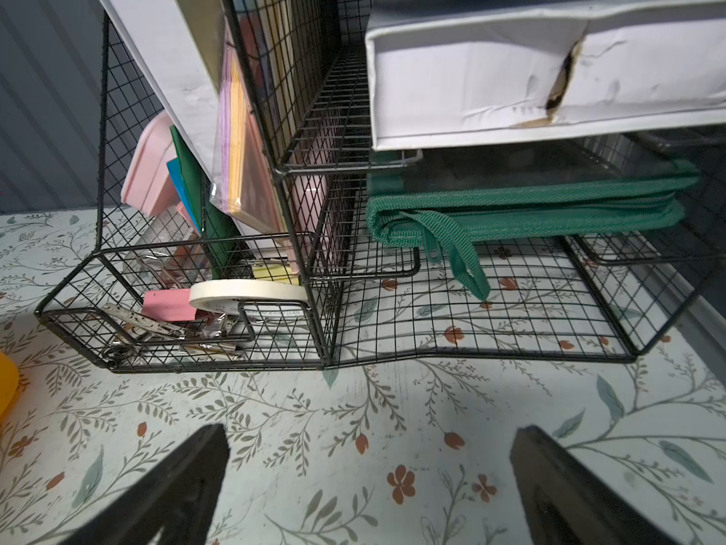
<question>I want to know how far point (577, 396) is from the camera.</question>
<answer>19.6 centimeters</answer>
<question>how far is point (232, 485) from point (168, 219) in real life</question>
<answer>20.6 centimeters</answer>
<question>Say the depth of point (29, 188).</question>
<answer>49.7 centimeters</answer>
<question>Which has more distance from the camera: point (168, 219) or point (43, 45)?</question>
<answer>Point (43, 45)</answer>
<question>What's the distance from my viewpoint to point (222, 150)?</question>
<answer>18.5 centimeters</answer>
